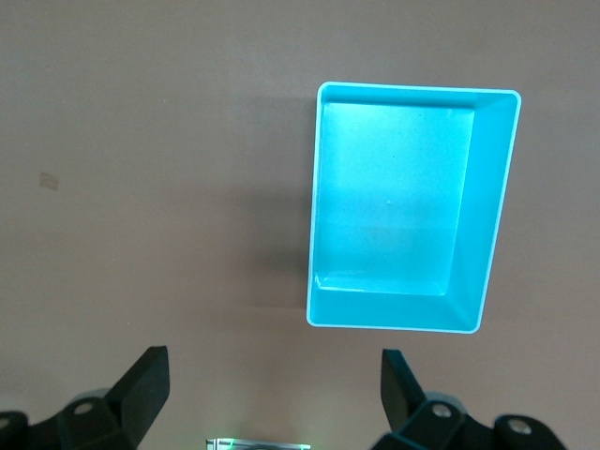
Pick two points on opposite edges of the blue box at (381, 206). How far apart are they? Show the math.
Real size ~ 26.0 cm
Opposite edges: (312, 203), (501, 212)
Size in the image = sqrt((501 - 312)**2 + (212 - 203)**2) = 189 px
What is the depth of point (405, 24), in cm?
49.9
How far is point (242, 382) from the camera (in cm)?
64.5
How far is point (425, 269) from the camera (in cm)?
58.8
